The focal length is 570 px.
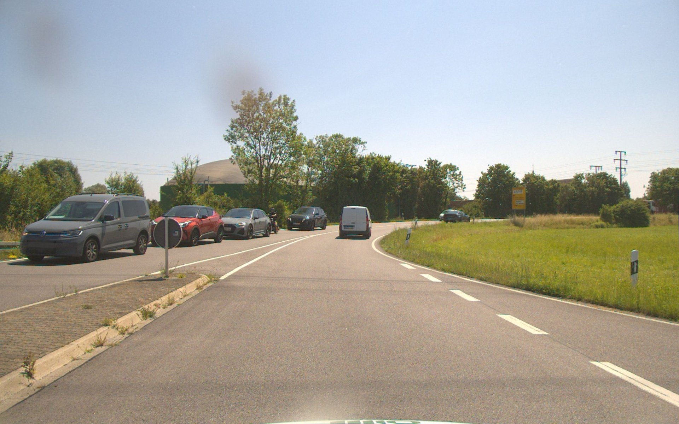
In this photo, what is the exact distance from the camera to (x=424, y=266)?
1706cm

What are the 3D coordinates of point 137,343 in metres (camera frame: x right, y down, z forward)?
(-2.41, 1.49, 6.64)

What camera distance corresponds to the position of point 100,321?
7.26 m

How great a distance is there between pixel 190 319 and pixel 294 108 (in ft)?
134

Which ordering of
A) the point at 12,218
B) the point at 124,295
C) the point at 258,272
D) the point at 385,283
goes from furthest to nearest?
the point at 12,218 → the point at 258,272 → the point at 385,283 → the point at 124,295

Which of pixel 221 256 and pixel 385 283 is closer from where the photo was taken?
pixel 385 283

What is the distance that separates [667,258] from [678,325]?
19174 millimetres

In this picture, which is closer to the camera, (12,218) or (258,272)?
(258,272)

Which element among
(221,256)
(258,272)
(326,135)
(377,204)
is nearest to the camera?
(258,272)

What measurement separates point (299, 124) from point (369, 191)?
20.6 m

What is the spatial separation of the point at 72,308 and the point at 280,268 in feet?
24.5

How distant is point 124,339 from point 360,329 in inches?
115

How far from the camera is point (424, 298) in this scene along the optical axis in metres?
10.7

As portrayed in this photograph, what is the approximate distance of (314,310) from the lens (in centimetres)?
903

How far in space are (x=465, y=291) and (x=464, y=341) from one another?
16.3 feet

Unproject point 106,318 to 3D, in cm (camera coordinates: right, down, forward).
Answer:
(-310, 137, 742)

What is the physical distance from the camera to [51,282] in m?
11.5

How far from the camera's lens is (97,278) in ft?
39.9

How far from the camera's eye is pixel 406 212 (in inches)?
2951

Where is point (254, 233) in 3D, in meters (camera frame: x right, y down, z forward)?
(-4.59, 1.18, 28.89)

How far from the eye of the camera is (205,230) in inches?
922

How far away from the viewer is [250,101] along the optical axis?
44667 mm
